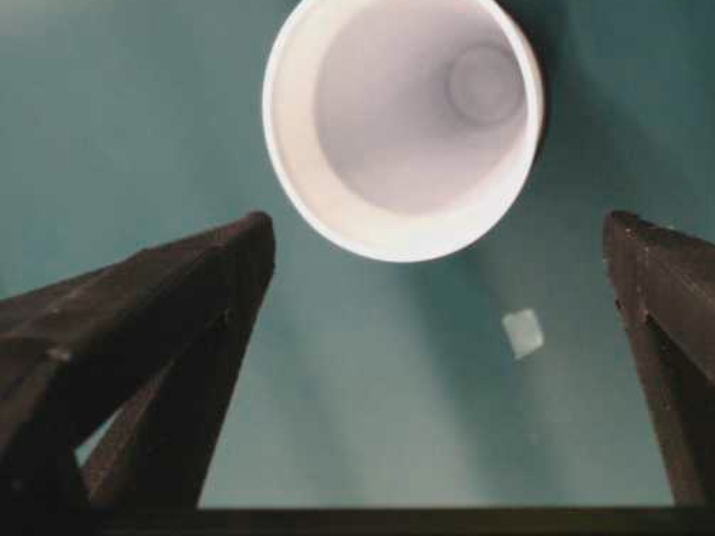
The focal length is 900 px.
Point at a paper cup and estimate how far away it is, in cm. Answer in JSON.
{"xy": [405, 110], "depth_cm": 29.9}
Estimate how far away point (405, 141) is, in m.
0.29
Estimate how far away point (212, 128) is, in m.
0.33
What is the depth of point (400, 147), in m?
0.29
